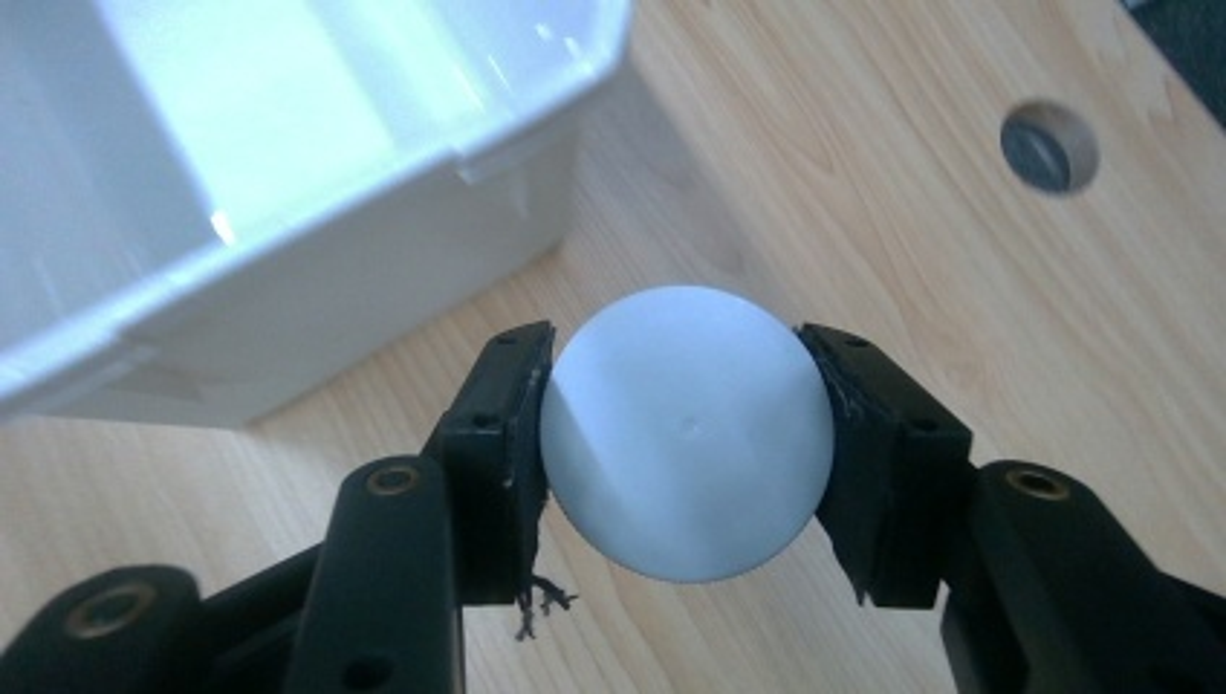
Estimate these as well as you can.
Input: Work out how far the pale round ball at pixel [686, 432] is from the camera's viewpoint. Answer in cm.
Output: The depth is 8.3 centimeters.
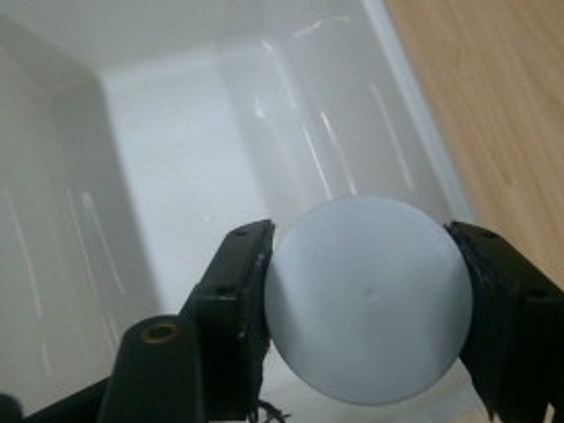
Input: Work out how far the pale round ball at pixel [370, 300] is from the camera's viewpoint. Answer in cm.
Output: The depth is 8.5 centimeters.
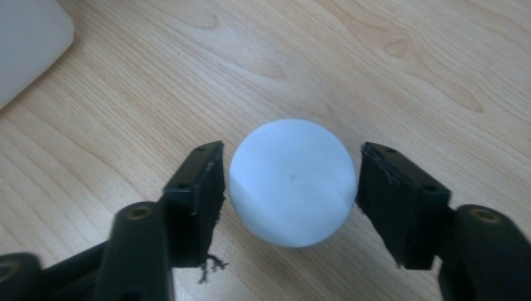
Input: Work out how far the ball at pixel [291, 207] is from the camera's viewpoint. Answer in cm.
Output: The depth is 7.1 centimeters.
